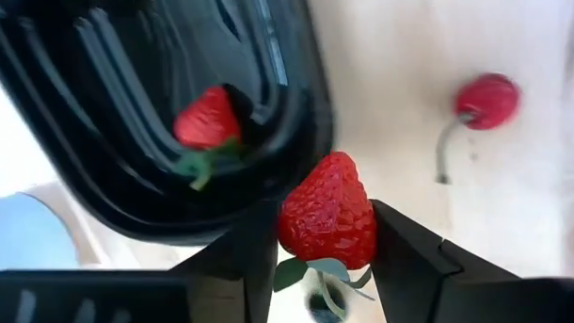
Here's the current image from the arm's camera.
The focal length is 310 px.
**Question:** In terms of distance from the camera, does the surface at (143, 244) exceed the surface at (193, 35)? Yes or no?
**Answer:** Yes

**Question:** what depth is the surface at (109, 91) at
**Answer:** 0.181 metres

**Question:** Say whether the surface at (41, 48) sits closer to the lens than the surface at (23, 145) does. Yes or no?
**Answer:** Yes

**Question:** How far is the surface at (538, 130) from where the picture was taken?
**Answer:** 0.125 metres

